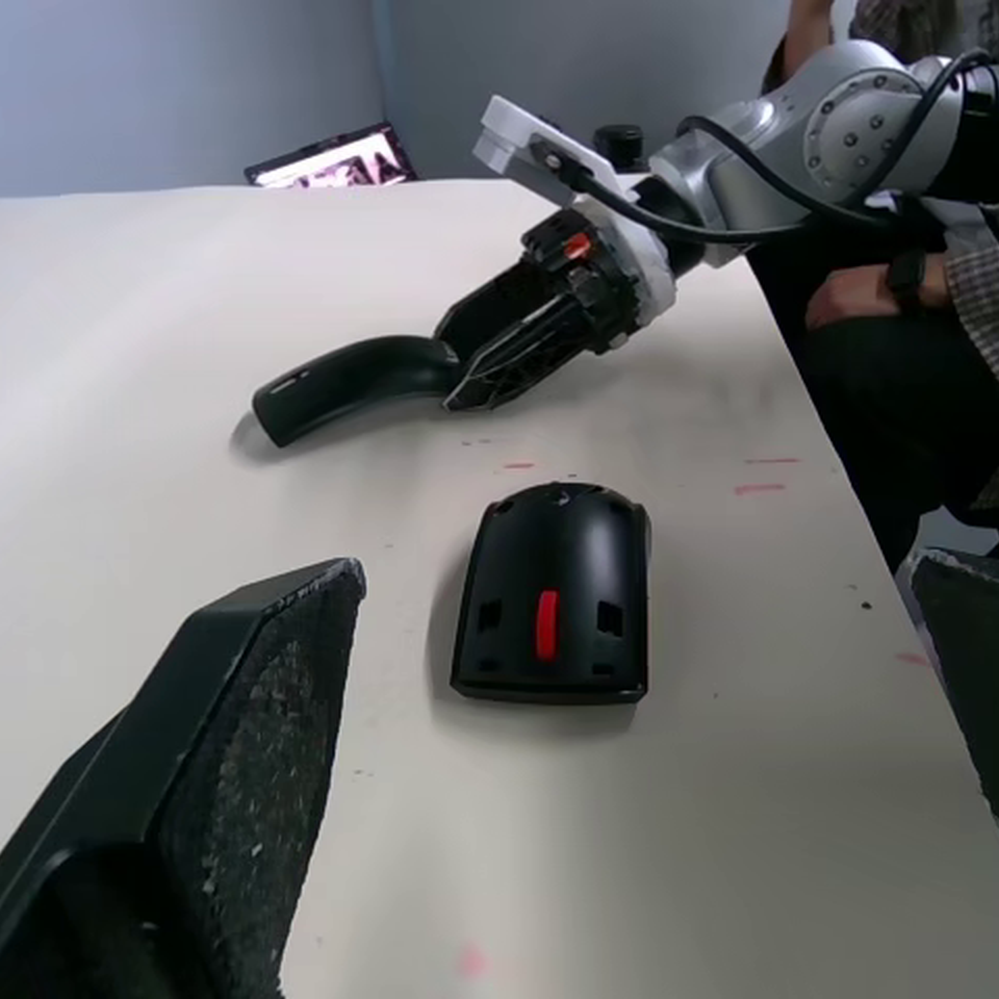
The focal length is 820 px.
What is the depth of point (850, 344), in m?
0.86
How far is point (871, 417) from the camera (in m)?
0.86
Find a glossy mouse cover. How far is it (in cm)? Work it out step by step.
Location: (552, 619)
Edges: (464, 591), (645, 594)
Span in the image = √((645 - 464)² + (594 - 591)²) = 181 px
Physical span ≈ 5.7 cm
Distance = focal length × physical span / span in the image = 820 × 5.7 / 181 = 25.8 cm
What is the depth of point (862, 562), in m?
0.29
